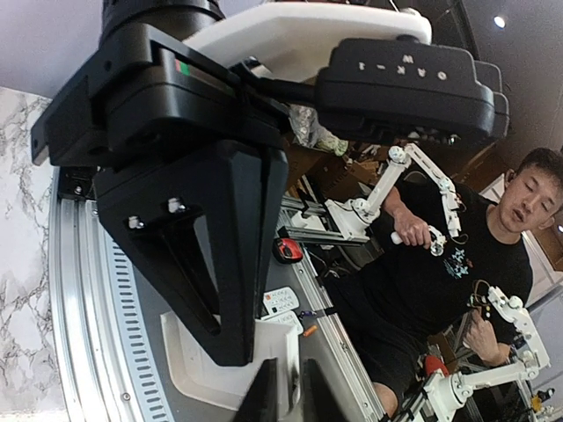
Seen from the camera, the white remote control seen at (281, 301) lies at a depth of 0.543 m.
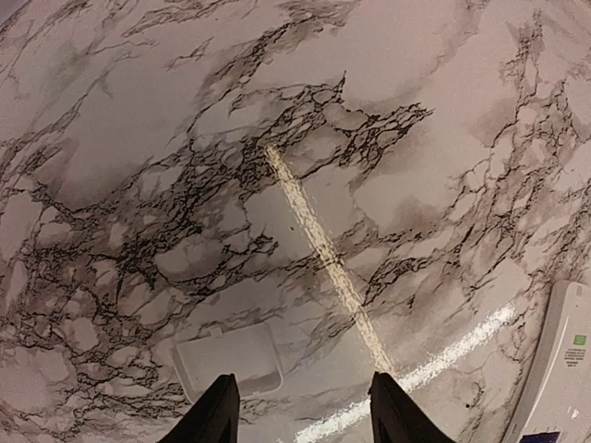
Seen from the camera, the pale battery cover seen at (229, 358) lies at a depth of 0.156 m.
